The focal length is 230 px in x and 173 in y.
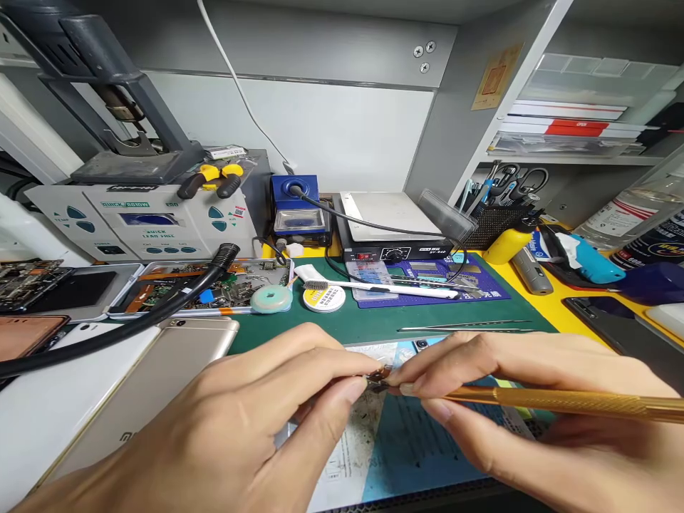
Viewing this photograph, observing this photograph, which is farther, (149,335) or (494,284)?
(494,284)

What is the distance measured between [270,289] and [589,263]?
1.408 ft

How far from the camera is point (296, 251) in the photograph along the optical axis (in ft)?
1.12

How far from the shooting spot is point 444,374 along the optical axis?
99mm

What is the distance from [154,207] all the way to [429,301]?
331mm

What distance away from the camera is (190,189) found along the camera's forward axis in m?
0.22

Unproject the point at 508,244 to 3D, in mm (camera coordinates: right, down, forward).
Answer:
(237, -23, 320)

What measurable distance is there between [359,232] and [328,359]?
22.6 cm

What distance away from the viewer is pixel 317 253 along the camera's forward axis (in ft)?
1.16

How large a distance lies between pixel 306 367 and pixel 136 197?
0.877 ft

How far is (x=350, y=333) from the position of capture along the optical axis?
0.791 feet

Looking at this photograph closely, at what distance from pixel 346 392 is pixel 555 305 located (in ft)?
1.05

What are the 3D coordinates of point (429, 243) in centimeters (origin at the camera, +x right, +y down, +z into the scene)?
(12.4, -2.3, 31.9)

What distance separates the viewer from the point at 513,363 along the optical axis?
0.290 feet

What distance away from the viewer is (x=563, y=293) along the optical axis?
0.30 metres

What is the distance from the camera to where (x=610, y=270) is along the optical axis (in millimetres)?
291

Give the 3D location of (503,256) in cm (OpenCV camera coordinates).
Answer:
(24.1, 0.0, 33.6)

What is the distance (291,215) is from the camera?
35.5 cm

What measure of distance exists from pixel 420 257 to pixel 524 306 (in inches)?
5.88
